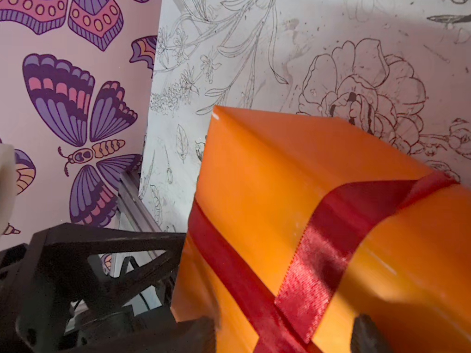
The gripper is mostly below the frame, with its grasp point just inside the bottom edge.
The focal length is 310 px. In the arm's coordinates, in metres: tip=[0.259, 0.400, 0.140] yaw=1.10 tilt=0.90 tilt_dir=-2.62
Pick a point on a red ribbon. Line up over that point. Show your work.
Red ribbon: at (284, 316)
Going straight down, the gripper lands at: (322, 313)
Error right in the picture ≈ -0.018 m
Error up in the picture ≈ -0.008 m
Picture right, in the arm's axes = (cos(yaw), sin(yaw)) = (cos(1.10), sin(1.10)) = (0.454, 0.891)
Picture up, in the arm's axes = (-sin(yaw), cos(yaw)) = (-0.891, 0.454)
Move = error right × picture right + error up × picture up = -0.018 × (0.454, 0.891) + (-0.008) × (-0.891, 0.454) = (-0.001, -0.020) m
New position = tip + move = (0.259, 0.400) + (-0.001, -0.020) = (0.258, 0.380) m
Length of the move = √((-0.001)² + (-0.020)²) = 0.02002 m
Lined up to begin with (within 0.02 m)? 0.02002 ≥ 0.02, so no
